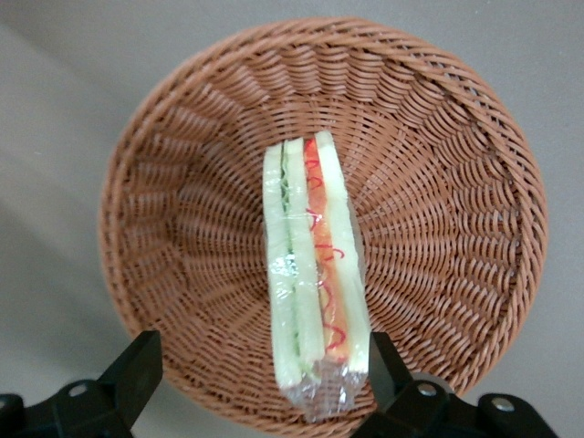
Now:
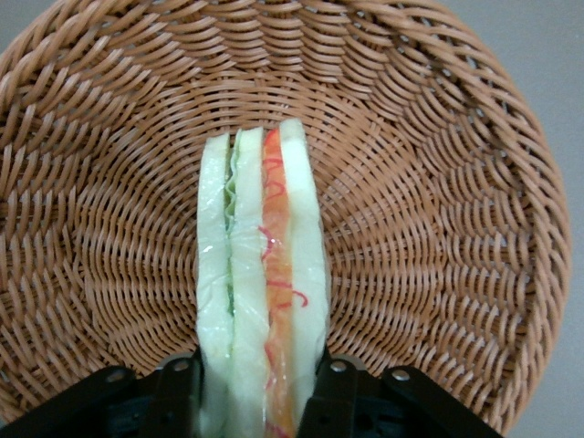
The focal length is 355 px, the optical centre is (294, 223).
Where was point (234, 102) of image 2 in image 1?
[295, 120]
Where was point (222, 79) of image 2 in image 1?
[285, 103]
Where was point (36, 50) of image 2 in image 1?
[167, 98]
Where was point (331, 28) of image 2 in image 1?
[370, 68]
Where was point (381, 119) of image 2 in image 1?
[406, 127]
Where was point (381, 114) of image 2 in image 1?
[406, 123]
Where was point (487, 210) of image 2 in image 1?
[487, 194]
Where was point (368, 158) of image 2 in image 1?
[396, 157]
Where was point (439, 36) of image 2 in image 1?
[449, 74]
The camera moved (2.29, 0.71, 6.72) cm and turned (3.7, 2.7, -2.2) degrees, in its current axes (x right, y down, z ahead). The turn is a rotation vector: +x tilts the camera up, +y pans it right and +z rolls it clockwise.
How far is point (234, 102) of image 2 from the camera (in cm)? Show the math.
Match in image 1: (295, 120)
Lens distortion: small
Without the rotation = (295, 120) rotated by (-3.7, -2.7, 2.2) degrees = (282, 144)
Parallax in x = 282 − 234 = 48 px
Pixels from centre = 282 − 294 = -12 px
Depth = (focal length × move right − pixels from centre × move ahead) / parallax = (355 × 2.29 − (-12) × 6.72) / 48 = (812.95 − (-80.64)) / 48 = 893.59 / 48 = 18.6 cm
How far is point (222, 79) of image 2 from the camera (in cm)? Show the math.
Match in image 1: (285, 103)
Lens distortion: small
Without the rotation = (285, 103) rotated by (-3.7, -2.7, 2.2) degrees = (273, 127)
Parallax in x = 273 − 222 = 51 px
Pixels from centre = 273 − 294 = -21 px
Depth = (focal length × move right − pixels from centre × move ahead) / parallax = (355 × 2.29 − (-21) × 6.72) / 51 = (812.95 − (-141.12)) / 51 = 954.07 / 51 = 18.7 cm
